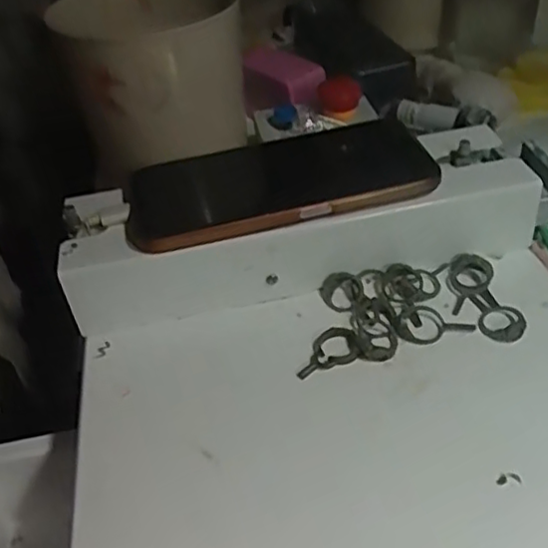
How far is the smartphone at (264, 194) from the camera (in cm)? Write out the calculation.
Edge pixels: (126, 220), (432, 157)
True span across the view ≈ 17.0 cm
Span in the image = √((432 - 126)² + (220 - 157)²) = 312 px
Focal length ≈ 650 px
Depth = focal length · true span / span in the image = 650 · 17.0 / 312 = 35.4 cm
